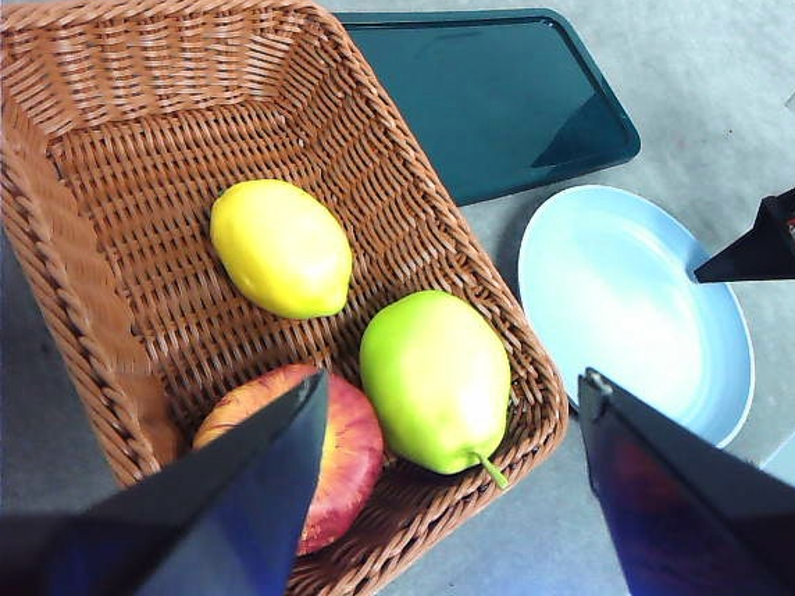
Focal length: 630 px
How far do the fingertips need to slide left or right to match up with the basket near (419, 227), in centimeters?
left 2
What advance is still needed to bring the fingertips level with the basket near (419, 227), in centimeters? Number only.
22
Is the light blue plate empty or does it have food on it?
The light blue plate is empty.
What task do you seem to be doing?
I seem to be moving fruit into or out of a basket.
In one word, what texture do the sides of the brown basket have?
Woven
